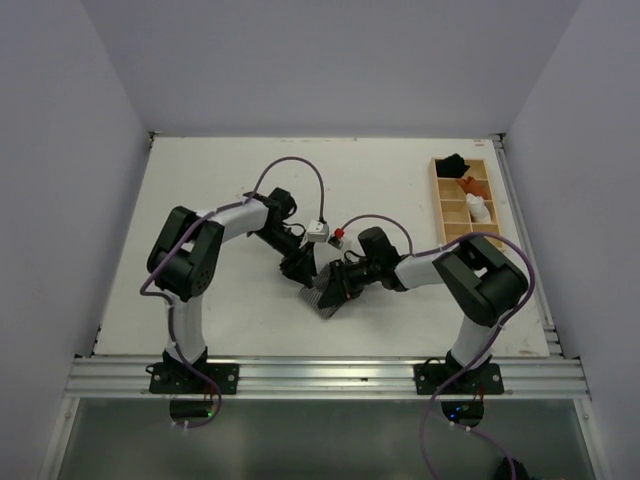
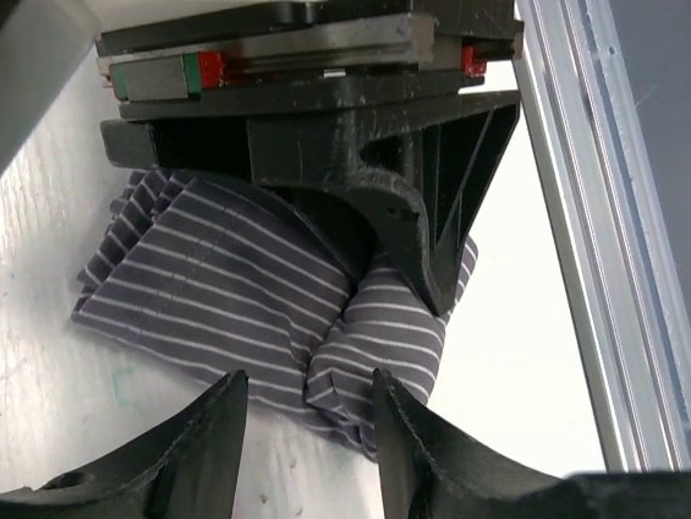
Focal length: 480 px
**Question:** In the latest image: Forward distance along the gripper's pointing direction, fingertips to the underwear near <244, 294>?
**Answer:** 3.3 cm

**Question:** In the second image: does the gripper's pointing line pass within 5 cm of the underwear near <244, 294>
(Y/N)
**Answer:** Y

